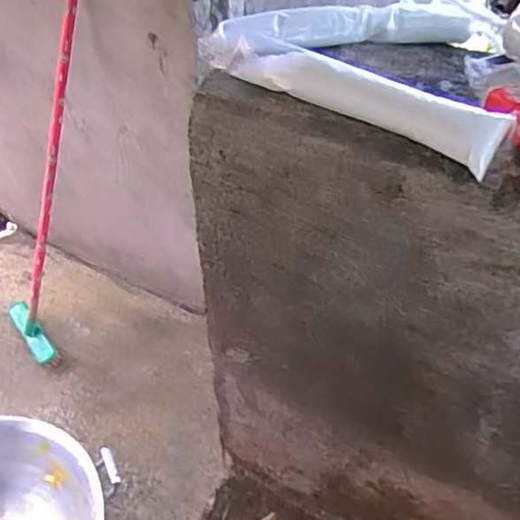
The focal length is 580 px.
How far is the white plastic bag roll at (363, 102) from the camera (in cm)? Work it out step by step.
Edges: (210, 35), (494, 156)
True size ≈ 15.3 cm
Size in pixels = √((494 − 210)² + (156 − 35)²) = 309 px
Distance from the camera = focal length × true size / size in pixels = 580 × 15.3 / 309 = 28.7 cm
